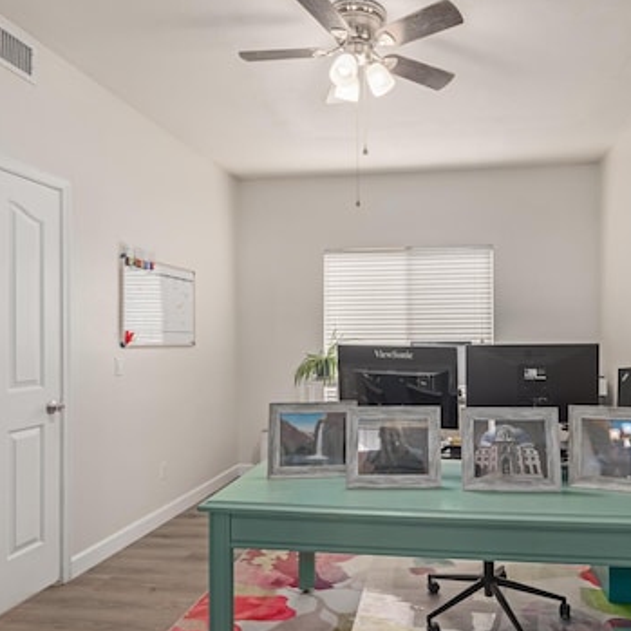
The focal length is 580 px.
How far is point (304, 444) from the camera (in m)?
1.966
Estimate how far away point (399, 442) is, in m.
1.881
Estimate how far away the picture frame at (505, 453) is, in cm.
183.5
